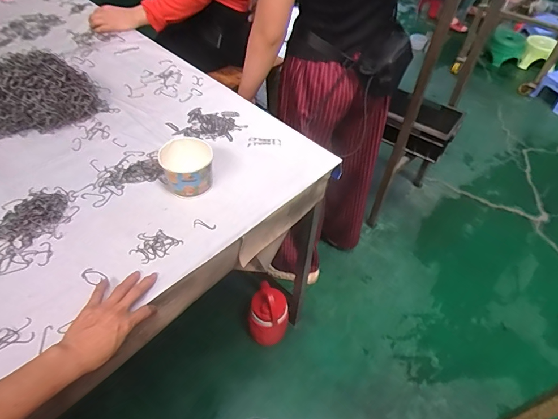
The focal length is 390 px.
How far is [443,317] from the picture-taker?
4.591 ft

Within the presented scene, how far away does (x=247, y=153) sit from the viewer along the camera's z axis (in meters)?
0.796

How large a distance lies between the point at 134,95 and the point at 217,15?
1.371ft

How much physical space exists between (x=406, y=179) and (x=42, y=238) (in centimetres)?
158.4

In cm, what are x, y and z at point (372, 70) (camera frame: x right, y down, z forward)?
(20.7, -30.9, 86.2)

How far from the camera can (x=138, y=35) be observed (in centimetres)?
108.2

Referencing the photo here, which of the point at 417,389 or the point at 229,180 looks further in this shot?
the point at 417,389

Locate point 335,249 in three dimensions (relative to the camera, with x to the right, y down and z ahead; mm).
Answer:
(238, 169, 1643)

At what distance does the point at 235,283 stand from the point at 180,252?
27.00 inches

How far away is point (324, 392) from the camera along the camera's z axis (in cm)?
122.6

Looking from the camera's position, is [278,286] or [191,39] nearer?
[191,39]

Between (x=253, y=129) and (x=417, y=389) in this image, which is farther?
(x=417, y=389)

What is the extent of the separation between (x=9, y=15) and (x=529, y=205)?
6.968 feet

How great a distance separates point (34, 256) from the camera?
2.015 ft

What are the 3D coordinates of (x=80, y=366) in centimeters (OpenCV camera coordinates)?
(-23.7, 18.7, 46.4)

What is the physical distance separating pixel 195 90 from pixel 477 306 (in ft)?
4.072

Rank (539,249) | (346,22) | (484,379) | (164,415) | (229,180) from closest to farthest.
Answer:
(229,180), (346,22), (164,415), (484,379), (539,249)

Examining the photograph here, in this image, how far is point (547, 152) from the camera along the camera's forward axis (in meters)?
2.026

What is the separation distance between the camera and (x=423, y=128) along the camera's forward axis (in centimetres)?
138.2

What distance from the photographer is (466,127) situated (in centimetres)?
215.4

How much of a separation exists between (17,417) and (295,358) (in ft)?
3.228

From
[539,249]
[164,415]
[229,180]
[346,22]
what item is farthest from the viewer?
[539,249]

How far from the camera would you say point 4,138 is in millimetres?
801
